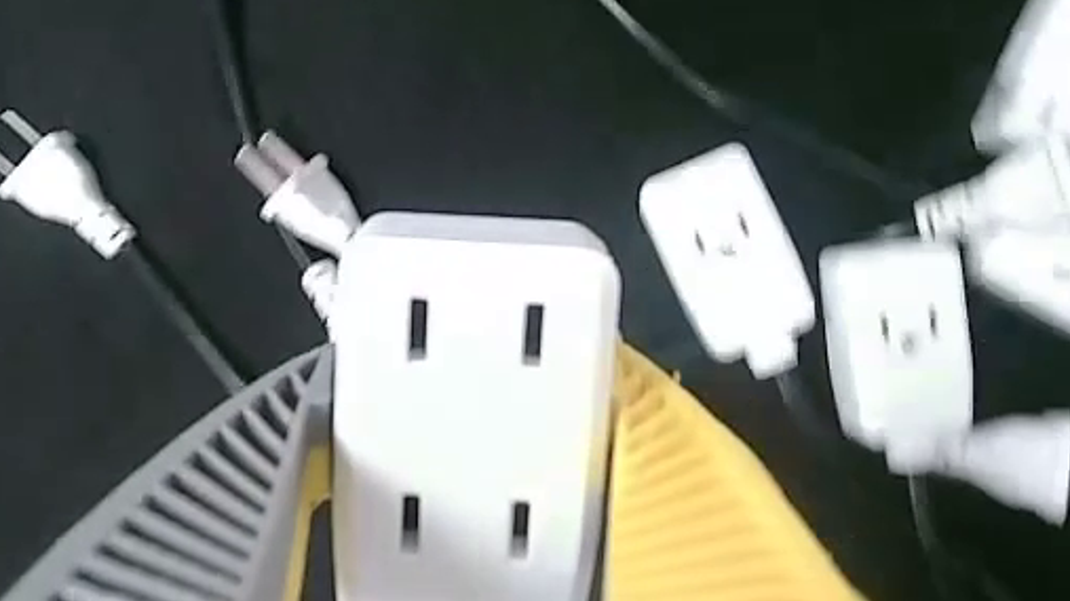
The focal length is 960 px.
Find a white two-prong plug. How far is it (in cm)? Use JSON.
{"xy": [53, 182], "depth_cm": 28.6}
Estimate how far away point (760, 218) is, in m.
0.25
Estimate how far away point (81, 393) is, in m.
0.29
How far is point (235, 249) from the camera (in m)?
0.29
